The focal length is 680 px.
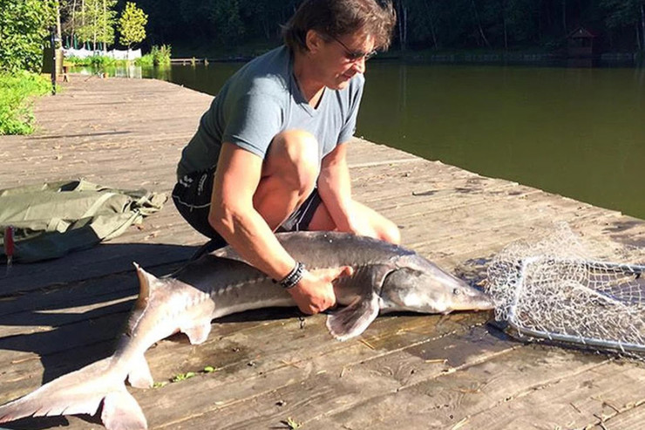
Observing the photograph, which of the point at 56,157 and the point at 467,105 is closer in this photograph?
the point at 56,157

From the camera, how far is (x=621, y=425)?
7.12 ft

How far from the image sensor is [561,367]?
254 cm

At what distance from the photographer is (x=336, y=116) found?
3.03 m

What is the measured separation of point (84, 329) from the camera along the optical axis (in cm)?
285

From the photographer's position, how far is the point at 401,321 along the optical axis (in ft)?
9.67

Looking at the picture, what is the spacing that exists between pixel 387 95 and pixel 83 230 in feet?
71.5

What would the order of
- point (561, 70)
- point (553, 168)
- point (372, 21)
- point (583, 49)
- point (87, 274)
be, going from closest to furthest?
1. point (372, 21)
2. point (87, 274)
3. point (553, 168)
4. point (561, 70)
5. point (583, 49)

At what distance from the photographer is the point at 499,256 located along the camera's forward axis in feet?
11.8

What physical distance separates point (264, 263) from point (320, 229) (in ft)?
2.54

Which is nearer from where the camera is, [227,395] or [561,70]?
[227,395]

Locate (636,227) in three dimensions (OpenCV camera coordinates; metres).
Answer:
(1.95, 0.08, 4.21)

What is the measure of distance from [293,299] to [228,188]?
688 millimetres

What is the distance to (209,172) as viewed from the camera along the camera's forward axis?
301 centimetres

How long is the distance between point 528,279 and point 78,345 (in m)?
2.03

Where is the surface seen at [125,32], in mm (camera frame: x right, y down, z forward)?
(-17734, -16364, 60875)

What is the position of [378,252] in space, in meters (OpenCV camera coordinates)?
(0.25, 0.17, 3.05)

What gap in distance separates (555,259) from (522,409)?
133cm

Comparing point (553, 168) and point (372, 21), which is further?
point (553, 168)

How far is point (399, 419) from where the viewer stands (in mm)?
2223

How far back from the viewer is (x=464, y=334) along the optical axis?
283 cm

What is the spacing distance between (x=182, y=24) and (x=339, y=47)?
7506 cm

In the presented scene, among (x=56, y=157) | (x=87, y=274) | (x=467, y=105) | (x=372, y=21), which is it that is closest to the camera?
(x=372, y=21)
